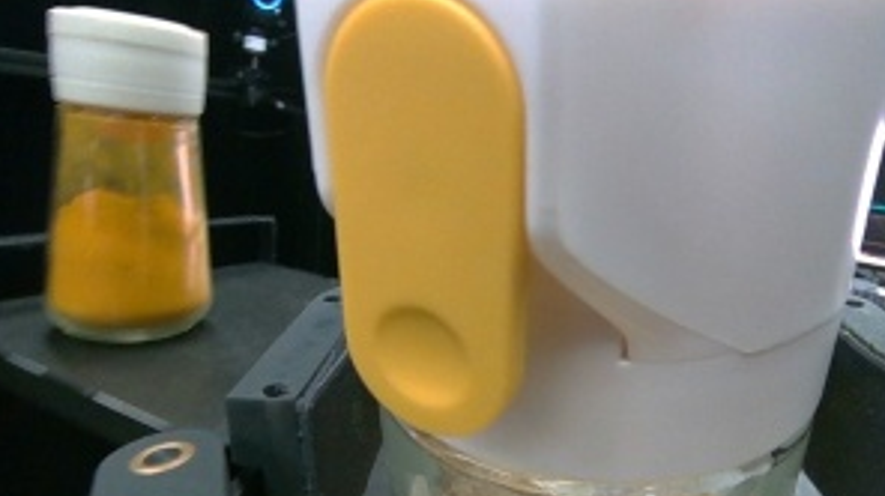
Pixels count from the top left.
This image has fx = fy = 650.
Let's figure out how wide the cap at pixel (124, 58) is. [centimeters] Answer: 3.5 centimeters
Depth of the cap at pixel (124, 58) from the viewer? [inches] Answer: 9.7 inches
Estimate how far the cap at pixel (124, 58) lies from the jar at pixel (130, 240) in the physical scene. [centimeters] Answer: 7.0 centimeters
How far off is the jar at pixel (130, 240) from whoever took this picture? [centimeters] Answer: 25.4 centimeters
